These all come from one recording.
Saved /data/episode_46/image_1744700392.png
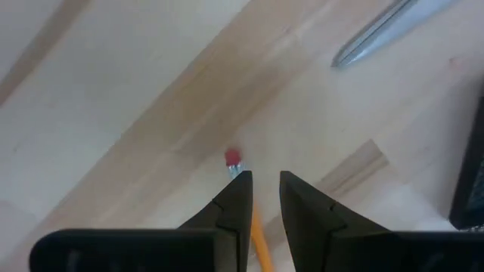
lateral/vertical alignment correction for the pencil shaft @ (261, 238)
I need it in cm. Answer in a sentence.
Aligning the claw with the pencil shaft @ (261, 238) in the gripper's own frame takes 0.0 centimetres to the left and 4.8 centimetres down.
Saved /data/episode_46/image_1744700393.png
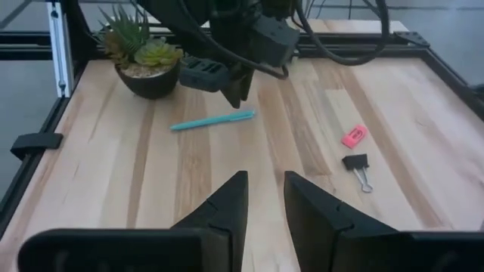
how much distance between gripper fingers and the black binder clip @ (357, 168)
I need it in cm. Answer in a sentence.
The black binder clip @ (357, 168) sits 29.1 centimetres from the gripper's fingertips.
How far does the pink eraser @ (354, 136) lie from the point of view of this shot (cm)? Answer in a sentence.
The distance between the camera and the pink eraser @ (354, 136) comes out to 39.0 centimetres.
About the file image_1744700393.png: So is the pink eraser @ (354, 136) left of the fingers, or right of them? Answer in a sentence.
For alignment with the pink eraser @ (354, 136), the direction of travel is right.
